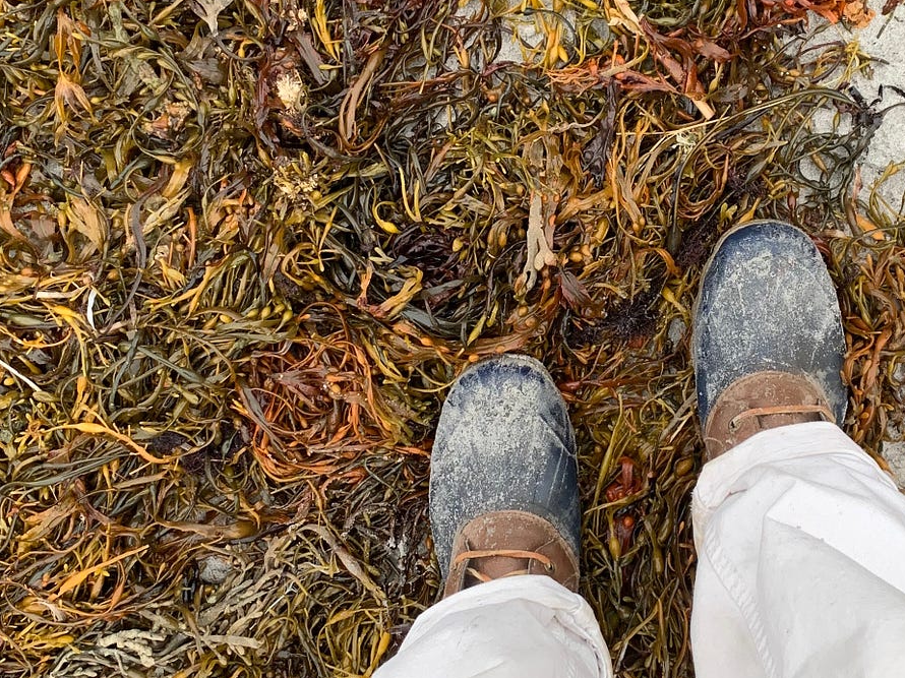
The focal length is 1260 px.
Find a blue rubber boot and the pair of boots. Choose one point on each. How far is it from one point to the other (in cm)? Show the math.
Blue rubber boot: pixel (504, 477), depth ≈ 89.1 cm
Pair of boots: pixel (534, 430), depth ≈ 91.3 cm
Difference across the image ≈ 3.6 cm
Depth difference = 91.3 - 89.1 = 2.2 cm
Distance = sqrt(difference across the image^2 + depth difference^2) = sqrt(3.6^2 + 2.2^2) = 4.2 cm
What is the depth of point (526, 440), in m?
0.906
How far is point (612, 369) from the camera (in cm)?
96.3
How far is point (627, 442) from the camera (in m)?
0.957
